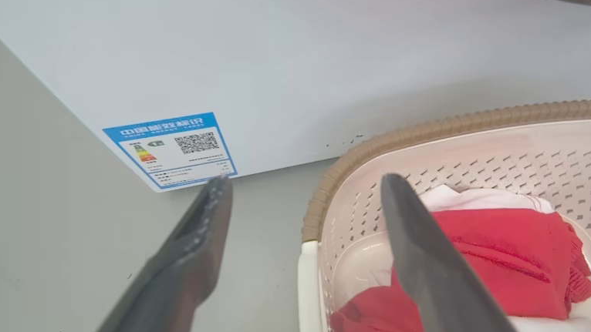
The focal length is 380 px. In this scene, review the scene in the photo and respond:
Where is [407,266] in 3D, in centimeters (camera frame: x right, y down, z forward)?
(2.4, 2.2, 8.1)

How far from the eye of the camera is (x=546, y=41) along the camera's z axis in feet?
0.766

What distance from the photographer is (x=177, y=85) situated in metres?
0.224

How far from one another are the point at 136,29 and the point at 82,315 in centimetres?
29.4

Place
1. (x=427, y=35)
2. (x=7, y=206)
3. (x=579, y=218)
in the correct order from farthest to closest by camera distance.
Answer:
1. (x=7, y=206)
2. (x=579, y=218)
3. (x=427, y=35)

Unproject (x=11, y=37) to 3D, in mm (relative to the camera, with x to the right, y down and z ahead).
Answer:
(-130, -59, 175)

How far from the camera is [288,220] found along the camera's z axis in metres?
0.372

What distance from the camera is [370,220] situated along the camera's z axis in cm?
31.8

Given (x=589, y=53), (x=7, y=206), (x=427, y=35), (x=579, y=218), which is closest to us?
(x=427, y=35)

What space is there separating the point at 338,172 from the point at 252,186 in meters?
0.178

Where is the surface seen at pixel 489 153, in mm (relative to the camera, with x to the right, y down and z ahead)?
(139, -9, 264)

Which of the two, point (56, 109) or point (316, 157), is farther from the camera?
point (56, 109)

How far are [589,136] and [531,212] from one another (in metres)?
0.081

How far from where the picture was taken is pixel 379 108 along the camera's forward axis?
28.1 cm

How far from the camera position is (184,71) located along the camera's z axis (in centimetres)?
21.4

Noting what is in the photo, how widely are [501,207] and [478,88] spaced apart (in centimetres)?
10.9

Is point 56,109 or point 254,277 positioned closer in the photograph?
point 254,277

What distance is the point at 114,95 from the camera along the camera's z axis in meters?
0.225

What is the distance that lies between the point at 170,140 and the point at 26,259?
232 millimetres

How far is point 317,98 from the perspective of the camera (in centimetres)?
25.8

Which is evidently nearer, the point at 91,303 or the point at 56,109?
the point at 91,303

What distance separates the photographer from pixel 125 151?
0.949 ft

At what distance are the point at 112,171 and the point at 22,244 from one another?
0.111 meters
